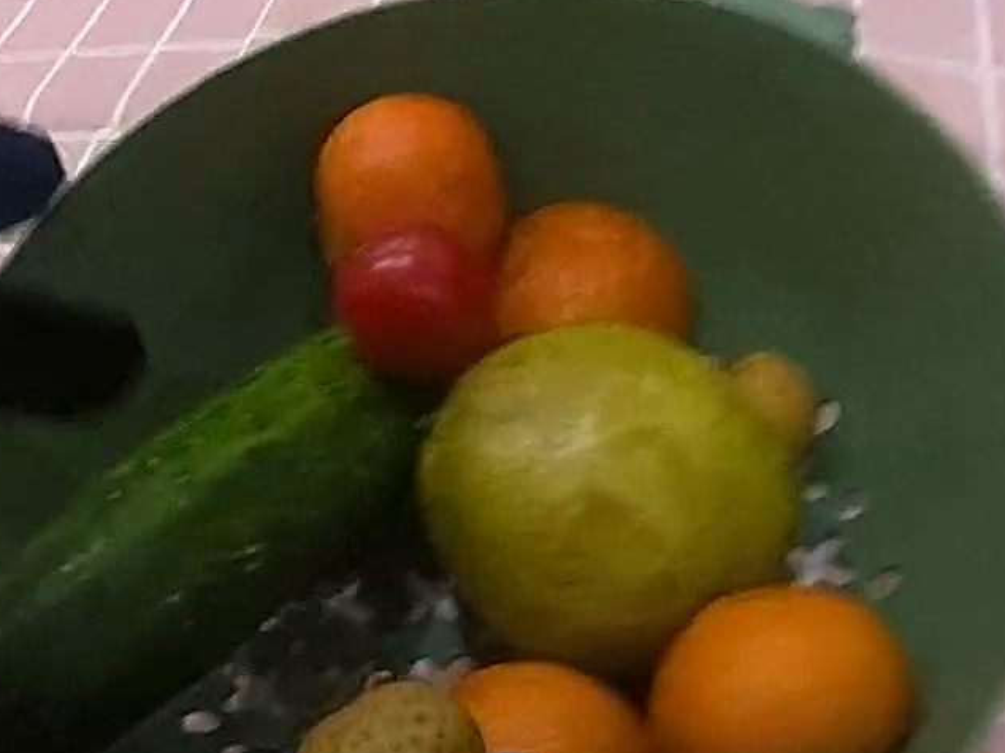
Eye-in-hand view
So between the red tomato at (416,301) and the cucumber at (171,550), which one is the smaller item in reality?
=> The red tomato
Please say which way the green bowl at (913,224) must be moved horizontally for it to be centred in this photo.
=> Left
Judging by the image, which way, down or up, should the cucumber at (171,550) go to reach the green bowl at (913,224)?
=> Up
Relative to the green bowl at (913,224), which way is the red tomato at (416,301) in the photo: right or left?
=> Left
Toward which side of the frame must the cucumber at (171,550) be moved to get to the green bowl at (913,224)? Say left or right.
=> Right
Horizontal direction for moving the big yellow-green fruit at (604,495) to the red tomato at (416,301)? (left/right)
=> Left
